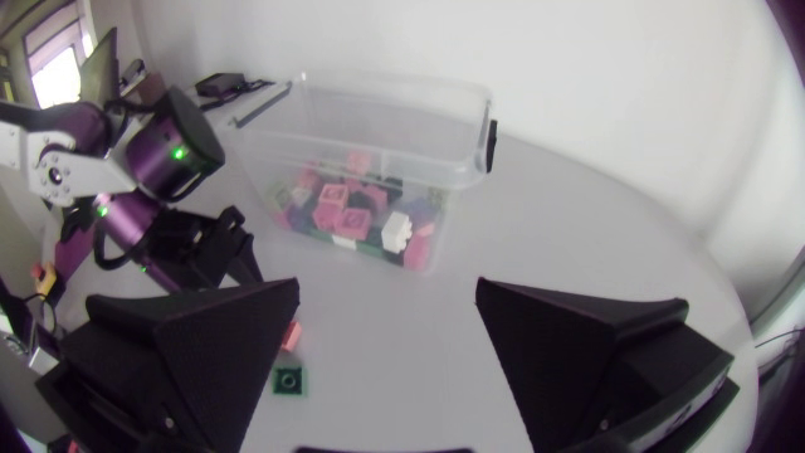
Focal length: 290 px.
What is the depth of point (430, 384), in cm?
24.6
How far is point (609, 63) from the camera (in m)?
0.354
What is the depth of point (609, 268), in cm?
32.3
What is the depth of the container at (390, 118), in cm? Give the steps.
Real size ≈ 23.2 cm
Edge pixels: (323, 241), (377, 74)
Size in the image = √((377 - 323)² + (241 - 74)²) = 176 px
Depth = focal length × real size / size in the image = 290 × 23.2 / 176 = 38.2 cm
